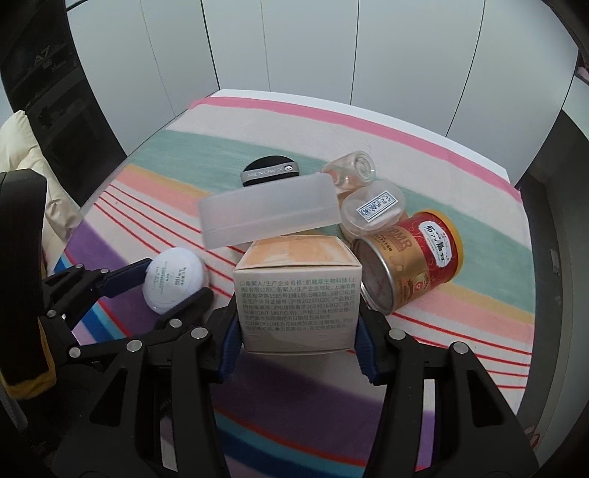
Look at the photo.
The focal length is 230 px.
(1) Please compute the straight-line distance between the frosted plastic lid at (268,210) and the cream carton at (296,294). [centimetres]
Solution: 4.6cm
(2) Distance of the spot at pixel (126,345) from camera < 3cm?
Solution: no
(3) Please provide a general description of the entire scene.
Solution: A black robotic gripper holds a small, pale carton covered in printed text above a table with a multicoloured striped covering. Several other items lie close together on the table, including a red and gold can, a translucent rectangular piece and some small round containers. Plain pale panels stand behind the table.
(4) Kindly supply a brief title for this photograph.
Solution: Gripper Holding a Carton Over a Striped Table
